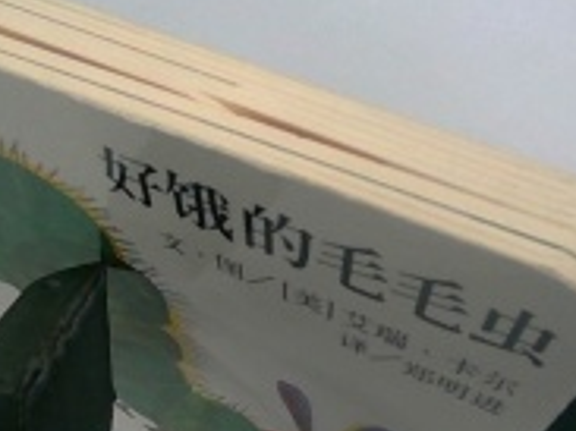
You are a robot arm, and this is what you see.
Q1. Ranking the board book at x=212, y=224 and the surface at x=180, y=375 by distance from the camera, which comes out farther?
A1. The surface at x=180, y=375

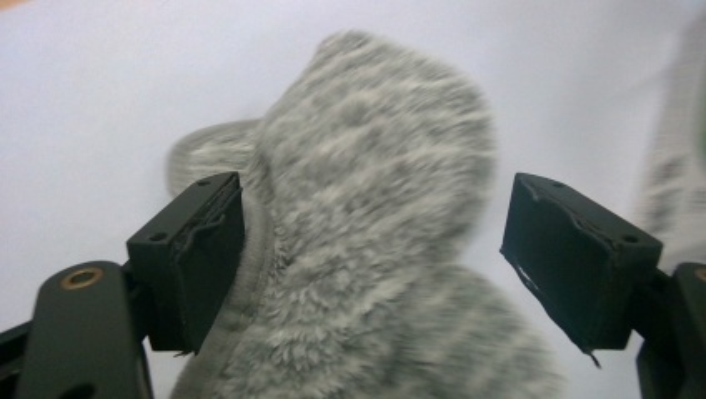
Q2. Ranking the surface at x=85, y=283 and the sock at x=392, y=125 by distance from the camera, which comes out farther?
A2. The sock at x=392, y=125

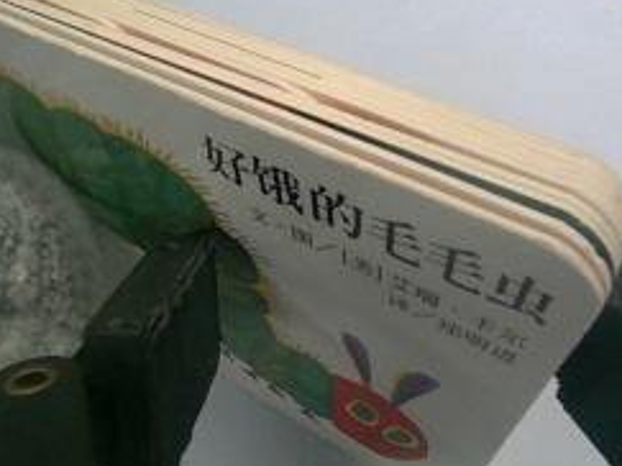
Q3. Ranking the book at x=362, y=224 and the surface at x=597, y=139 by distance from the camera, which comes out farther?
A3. The surface at x=597, y=139

